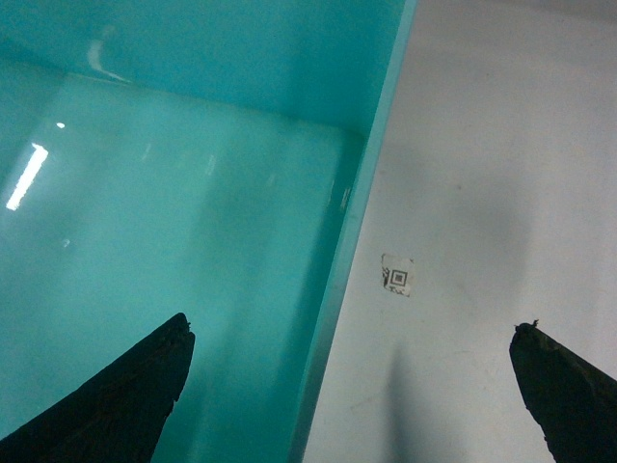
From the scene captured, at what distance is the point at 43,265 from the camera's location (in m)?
0.20

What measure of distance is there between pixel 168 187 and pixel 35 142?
91 mm

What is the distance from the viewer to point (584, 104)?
225 mm

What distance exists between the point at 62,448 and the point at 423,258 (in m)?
0.17

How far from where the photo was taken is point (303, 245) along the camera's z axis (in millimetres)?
202

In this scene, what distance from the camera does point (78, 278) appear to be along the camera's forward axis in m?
0.20

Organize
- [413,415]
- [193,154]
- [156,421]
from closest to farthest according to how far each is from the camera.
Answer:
1. [156,421]
2. [413,415]
3. [193,154]

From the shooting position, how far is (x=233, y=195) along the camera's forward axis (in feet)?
0.69

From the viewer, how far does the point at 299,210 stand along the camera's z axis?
0.21 m

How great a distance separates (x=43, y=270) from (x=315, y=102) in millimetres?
170

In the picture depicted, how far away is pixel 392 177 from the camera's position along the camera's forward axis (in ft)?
0.70

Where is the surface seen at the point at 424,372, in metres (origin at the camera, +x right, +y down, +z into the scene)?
(0.051, 0.062, 0.182)

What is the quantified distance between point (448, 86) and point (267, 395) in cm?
20.1

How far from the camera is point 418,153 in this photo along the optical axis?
0.710ft

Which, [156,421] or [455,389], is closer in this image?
[156,421]

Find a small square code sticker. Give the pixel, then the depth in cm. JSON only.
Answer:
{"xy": [395, 277], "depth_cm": 19.6}

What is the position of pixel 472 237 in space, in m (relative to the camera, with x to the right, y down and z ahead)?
(0.081, -0.002, 0.201)

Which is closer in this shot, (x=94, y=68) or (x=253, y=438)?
(x=253, y=438)
